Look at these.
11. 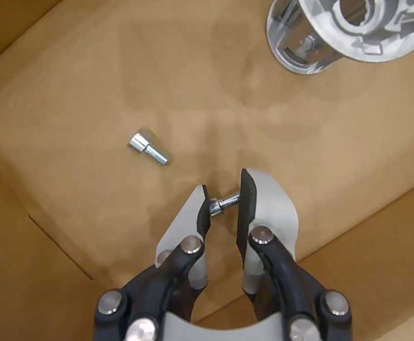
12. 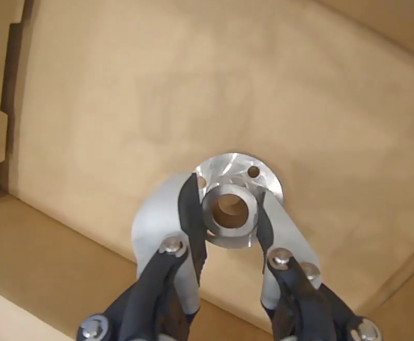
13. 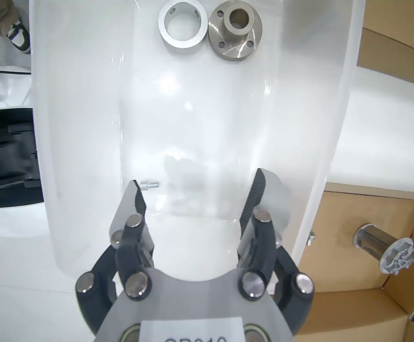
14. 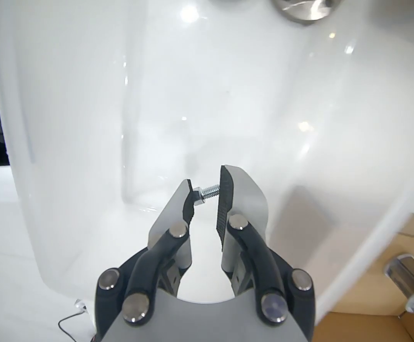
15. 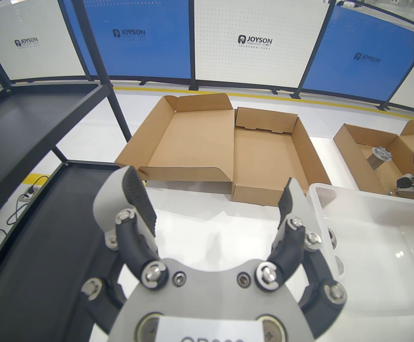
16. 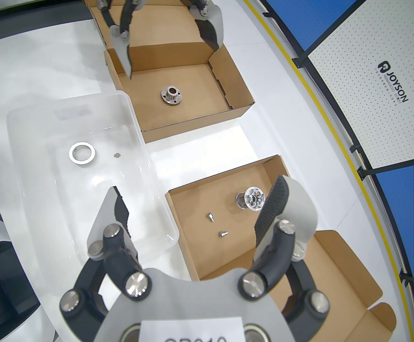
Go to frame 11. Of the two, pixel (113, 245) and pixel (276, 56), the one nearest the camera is pixel (276, 56).
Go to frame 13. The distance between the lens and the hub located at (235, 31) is 14.0 cm.
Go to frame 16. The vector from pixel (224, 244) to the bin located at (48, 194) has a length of 38.4 cm.
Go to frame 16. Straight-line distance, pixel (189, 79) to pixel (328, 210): 163.8 cm.
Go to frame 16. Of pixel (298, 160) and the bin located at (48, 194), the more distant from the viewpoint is pixel (298, 160).
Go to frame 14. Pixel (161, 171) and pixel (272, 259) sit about 14.5 cm from each other.
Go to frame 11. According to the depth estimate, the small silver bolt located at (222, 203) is 13.1 cm from the camera.
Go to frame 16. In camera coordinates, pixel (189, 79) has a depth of 45.8 cm.
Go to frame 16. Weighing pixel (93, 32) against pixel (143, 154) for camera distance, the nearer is pixel (143, 154).
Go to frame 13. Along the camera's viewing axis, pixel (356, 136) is 19.8 cm out.
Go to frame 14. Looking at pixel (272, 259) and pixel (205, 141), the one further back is pixel (205, 141).
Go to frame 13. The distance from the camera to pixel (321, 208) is 22.3 cm.
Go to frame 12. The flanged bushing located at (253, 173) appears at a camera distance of 14.7 cm.
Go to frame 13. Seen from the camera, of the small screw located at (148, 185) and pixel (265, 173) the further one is the small screw located at (148, 185).
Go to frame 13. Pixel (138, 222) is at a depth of 8.4 cm.
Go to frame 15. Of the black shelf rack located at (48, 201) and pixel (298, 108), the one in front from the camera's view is the black shelf rack located at (48, 201).
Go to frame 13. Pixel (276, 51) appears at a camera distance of 16.8 cm.
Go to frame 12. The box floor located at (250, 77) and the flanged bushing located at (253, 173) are 5.3 cm apart.
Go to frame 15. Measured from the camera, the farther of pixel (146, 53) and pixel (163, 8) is pixel (146, 53).
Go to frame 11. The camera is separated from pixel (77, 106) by 12.6 cm.
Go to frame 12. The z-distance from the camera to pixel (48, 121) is 17.5 cm.
